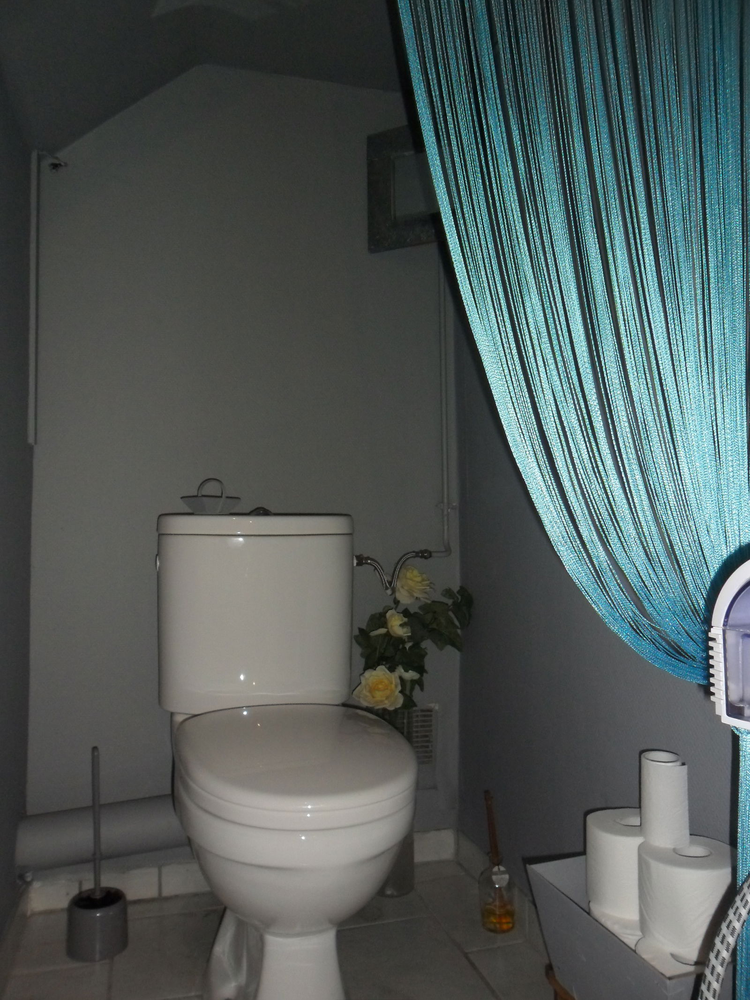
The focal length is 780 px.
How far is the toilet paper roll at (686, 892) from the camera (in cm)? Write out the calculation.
Opposite edges: (692, 835), (692, 964)
Actual size parallel to the image plane ≈ 15.2 cm
Apparent size = 964 − 835 = 129 px
Depth = focal length × actual size ÷ apparent size = 780 × 15.2 ÷ 129 = 91.9 cm
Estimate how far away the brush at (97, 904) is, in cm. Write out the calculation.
Opposite edges: (97, 747), (96, 962)
Actual size parallel to the image plane ≈ 39.9 cm
Apparent size = √((97 − 96)² + (962 − 747)²) = 215 px
Depth = focal length × actual size ÷ apparent size = 780 × 39.9 ÷ 215 = 144.8 cm
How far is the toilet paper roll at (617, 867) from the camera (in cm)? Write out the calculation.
Opposite edges: (614, 808), (614, 917)
Actual size parallel to the image plane ≈ 14.2 cm
Apparent size = 917 − 808 = 109 px
Depth = focal length × actual size ÷ apparent size = 780 × 14.2 ÷ 109 = 101.6 cm
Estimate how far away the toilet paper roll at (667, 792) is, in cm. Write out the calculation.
Opposite edges: (660, 750), (664, 847)
Actual size parallel to the image plane ≈ 11.9 cm
Apparent size = √((664 − 660)² + (847 − 750)²) = 97 px
Depth = focal length × actual size ÷ apparent size = 780 × 11.9 ÷ 97 = 95.7 cm
